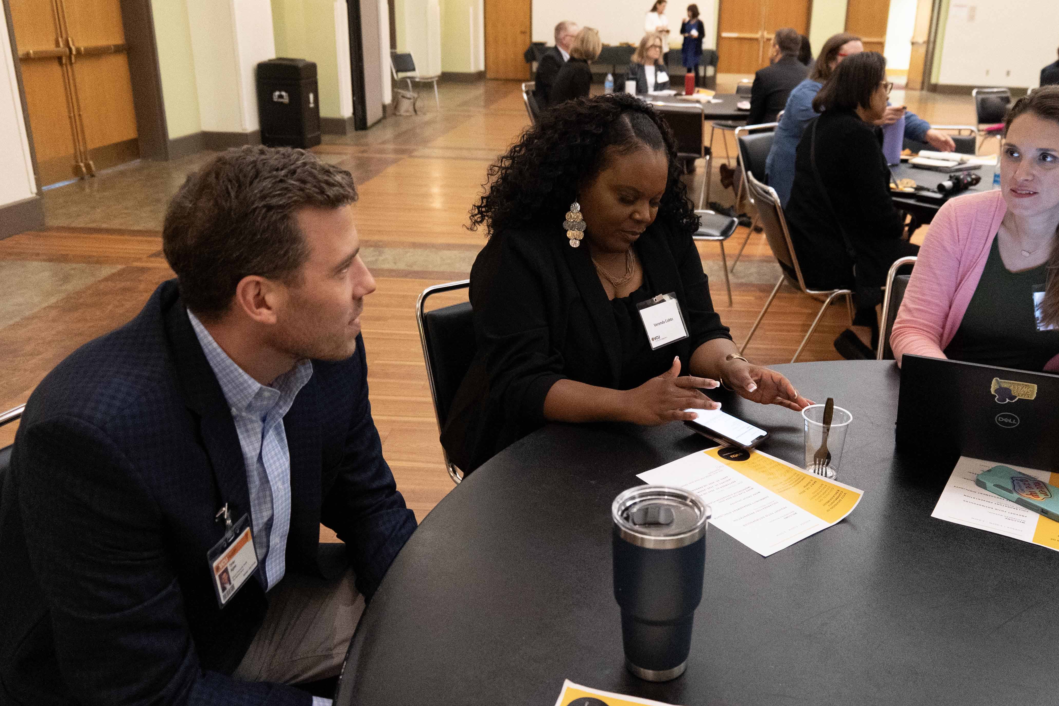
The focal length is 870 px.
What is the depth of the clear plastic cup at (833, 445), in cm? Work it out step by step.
Opposite edges: (825, 404), (825, 477)
Actual size ~ 11.4 cm
Size in the image = 477 - 404 = 73 px
Depth = focal length * actual size / size in the image = 870 * 11.4 / 73 = 135.9 cm
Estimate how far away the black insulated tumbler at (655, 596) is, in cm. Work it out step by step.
Opposite edges: (659, 485), (659, 682)
Actual size ~ 19.2 cm
Size in the image = 682 - 485 = 197 px
Depth = focal length * actual size / size in the image = 870 * 19.2 / 197 = 84.8 cm
